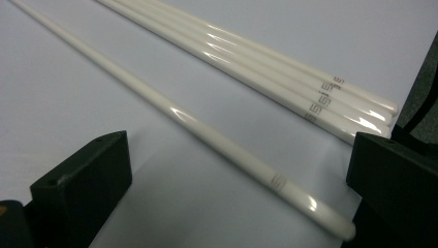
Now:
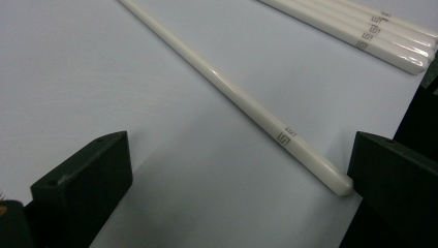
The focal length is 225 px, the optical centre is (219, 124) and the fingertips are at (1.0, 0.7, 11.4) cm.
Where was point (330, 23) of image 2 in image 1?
[275, 90]
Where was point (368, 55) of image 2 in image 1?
[318, 128]
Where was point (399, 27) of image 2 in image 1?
[352, 96]
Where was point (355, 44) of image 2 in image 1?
[304, 116]
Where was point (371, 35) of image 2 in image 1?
[320, 107]
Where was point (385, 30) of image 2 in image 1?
[337, 100]
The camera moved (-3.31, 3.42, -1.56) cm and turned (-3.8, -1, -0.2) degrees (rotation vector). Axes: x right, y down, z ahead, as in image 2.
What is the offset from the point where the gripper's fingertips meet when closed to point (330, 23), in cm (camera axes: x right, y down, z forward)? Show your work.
In image 1: (275, 90)
Lens distortion: small
With the camera's turn undone = (275, 90) rotated by (3.8, 1, 0.2) degrees = (280, 75)
Parallax in y = 75 - 23 = 52 px
Pixels from centre = 75 - 124 = -49 px
Depth = (focal length × move down - pixels from centre × move ahead) / parallax = (225 × 3.42 - (-49) × (-1.56)) / 52 = (769.5 - 76.44) / 52 = 693.06 / 52 = 13.3 cm
Right of the camera = (x - centre x) × depth / focal length = (330 - 219) × 13.3 / 225 = 6.6 cm
Down from the camera = (y - centre y) × depth / focal length = (23 - 124) × 13.3 / 225 = -6.0 cm
From the fingertips = (right, down, depth) - fingertips = (6.6, -6.0, 13.3) - (1.0, 0.7, 11.4) = (5.6, -6.7, 1.9) cm
Between the fingers? no
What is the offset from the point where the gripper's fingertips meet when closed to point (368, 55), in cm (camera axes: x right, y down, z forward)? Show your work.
In image 1: (318, 128)
Lens distortion: small
With the camera's turn undone = (318, 128) rotated by (3.8, 1, 0.2) degrees = (323, 113)
Parallax in y = 113 - 55 = 58 px
Pixels from centre = 113 - 124 = -11 px
Depth = (focal length × move down - pixels from centre × move ahead) / parallax = (225 × 3.42 - (-11) × (-1.56)) / 58 = (769.5 - 17.16) / 58 = 752.34 / 58 = 13.0 cm
Right of the camera = (x - centre x) × depth / focal length = (368 - 219) × 13.0 / 225 = 8.6 cm
Down from the camera = (y - centre y) × depth / focal length = (55 - 124) × 13.0 / 225 = -4.0 cm
From the fingertips = (right, down, depth) - fingertips = (8.6, -4.0, 13.0) - (1.0, 0.7, 11.4) = (7.6, -4.7, 1.6) cm
Between the fingers? no
